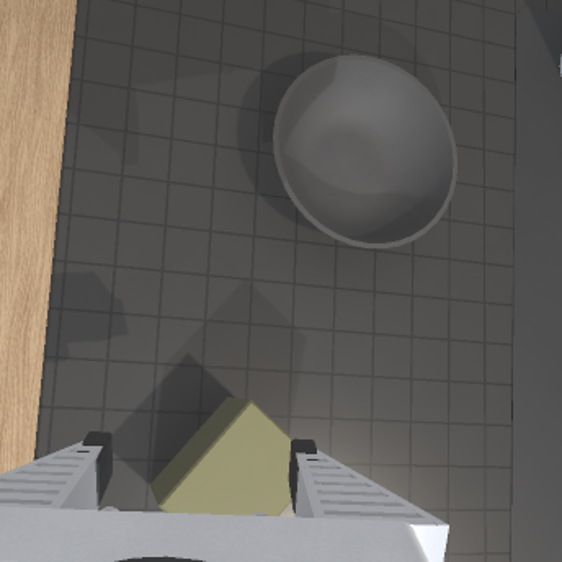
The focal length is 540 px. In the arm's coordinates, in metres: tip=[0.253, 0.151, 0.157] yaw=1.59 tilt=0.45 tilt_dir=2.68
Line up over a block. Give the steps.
Block: at (229, 466)
Going straight down, the gripper lands at: (165, 428)
Offset right in the picture ≈ 0.026 m
Offset up in the picture ≈ -0.012 m
Picture right, in the arm's axes = (cos(yaw), sin(yaw)) = (cos(1.59), sin(1.59)) = (-0.019, 1.000)
Picture up, in the arm's axes = (-sin(yaw), cos(yaw)) = (-1.000, -0.019)
Move = offset right · picture right + offset up · picture up = 0.026 · (-0.019, 1.000) + (-0.012) · (-1.000, -0.019) = (0.012, 0.026) m
Goal = tip + move = (0.253, 0.151) + (0.012, 0.026) = (0.265, 0.177) m
Length of the move = √(0.012² + 0.026²) = 0.029 m
Already lined up (within 0.02 m)? 0.029 ≥ 0.02, so no
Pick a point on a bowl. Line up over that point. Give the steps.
Bowl: at (365, 152)
Going straight down, the gripper lands at: (165, 428)
Offset right in the picture ≈ 0.117 m
Offset up in the picture ≈ 0.177 m
Picture right, in the arm's axes = (cos(yaw), sin(yaw)) = (cos(1.59), sin(1.59)) = (-0.019, 1.000)
Picture up, in the arm's axes = (-sin(yaw), cos(yaw)) = (-1.000, -0.019)
Move = offset right · picture right + offset up · picture up = 0.117 · (-0.019, 1.000) + 0.177 · (-1.000, -0.019) = (-0.179, 0.114) m
Goal = tip + move = (0.253, 0.151) + (-0.179, 0.114) = (0.074, 0.265) m
Length of the move = √((-0.179)² + 0.114²) = 0.212 m
Already lined up (within 0.02 m)? 0.212 ≥ 0.02, so no
